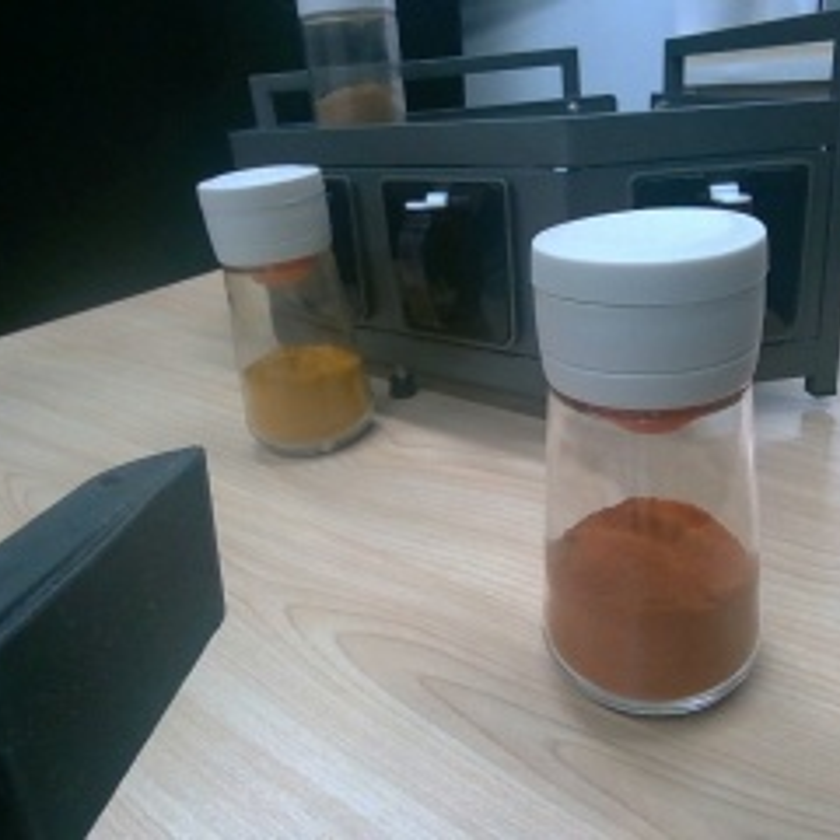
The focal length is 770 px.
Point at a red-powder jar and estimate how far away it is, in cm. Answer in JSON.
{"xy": [652, 463], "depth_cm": 20.7}
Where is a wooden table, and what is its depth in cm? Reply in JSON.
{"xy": [355, 684], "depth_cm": 26.9}
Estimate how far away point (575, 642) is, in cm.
24.4
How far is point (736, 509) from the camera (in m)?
0.221
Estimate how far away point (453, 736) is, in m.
0.245
